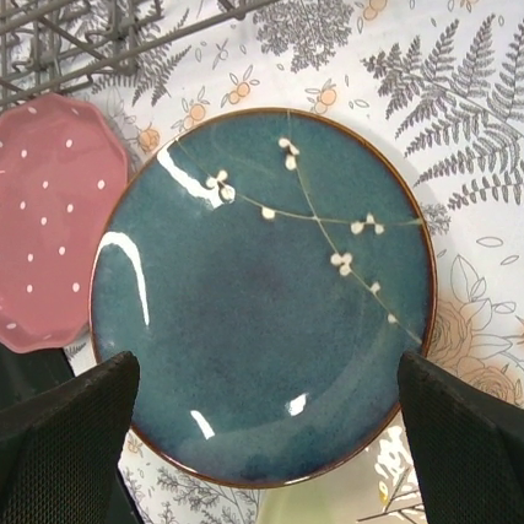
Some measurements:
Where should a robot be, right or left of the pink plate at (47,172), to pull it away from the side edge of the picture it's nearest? Right.
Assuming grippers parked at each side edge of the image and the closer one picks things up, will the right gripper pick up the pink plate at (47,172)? No.
